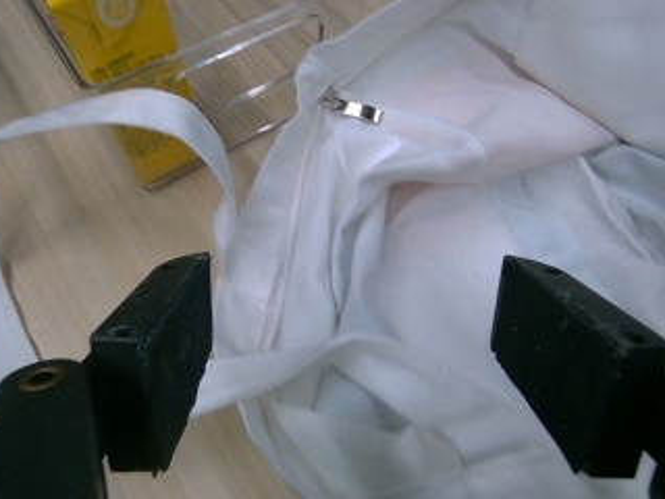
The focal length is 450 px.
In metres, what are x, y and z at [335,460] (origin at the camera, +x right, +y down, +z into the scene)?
(0.001, 0.072, 0.154)

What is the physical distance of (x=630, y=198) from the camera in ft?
0.81

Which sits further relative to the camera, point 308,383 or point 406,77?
point 406,77

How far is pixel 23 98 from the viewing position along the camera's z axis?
0.919 feet

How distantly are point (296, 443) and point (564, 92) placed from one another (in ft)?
0.71

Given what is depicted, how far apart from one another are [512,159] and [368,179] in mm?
74

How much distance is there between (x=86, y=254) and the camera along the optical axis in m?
0.23

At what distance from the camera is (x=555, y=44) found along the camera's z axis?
0.768 ft

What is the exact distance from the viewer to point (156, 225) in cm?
23.9

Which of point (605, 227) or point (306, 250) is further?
point (605, 227)

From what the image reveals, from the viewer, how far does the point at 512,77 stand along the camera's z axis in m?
0.26

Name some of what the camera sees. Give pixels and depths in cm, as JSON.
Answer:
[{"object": "carton", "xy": [123, 63], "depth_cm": 19.4}]

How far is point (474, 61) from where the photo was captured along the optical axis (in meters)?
0.27

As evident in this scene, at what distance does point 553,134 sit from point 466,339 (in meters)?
0.11

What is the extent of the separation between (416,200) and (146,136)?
146mm

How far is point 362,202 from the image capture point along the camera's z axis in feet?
0.69

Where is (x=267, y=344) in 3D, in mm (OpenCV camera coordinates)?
(-30, 43, 204)

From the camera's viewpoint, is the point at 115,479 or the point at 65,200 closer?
the point at 115,479
